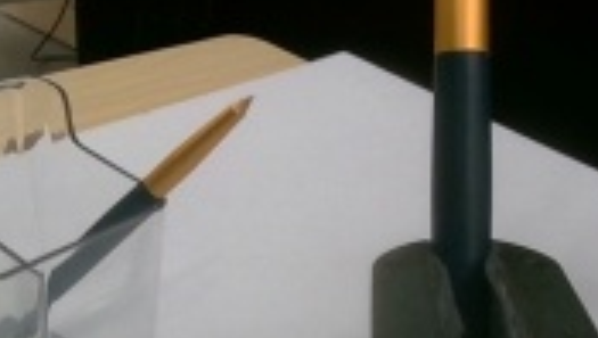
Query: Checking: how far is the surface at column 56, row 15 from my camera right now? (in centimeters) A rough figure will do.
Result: Roughly 205 centimeters
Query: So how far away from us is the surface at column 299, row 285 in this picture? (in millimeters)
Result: Roughly 329 millimeters
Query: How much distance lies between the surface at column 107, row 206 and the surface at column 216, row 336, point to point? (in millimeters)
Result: Roughly 88 millimeters
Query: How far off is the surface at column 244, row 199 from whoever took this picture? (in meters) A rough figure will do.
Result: Roughly 0.38 meters
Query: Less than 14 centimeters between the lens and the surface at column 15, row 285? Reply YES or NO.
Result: NO
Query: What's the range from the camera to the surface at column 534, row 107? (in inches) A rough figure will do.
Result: Roughly 45 inches
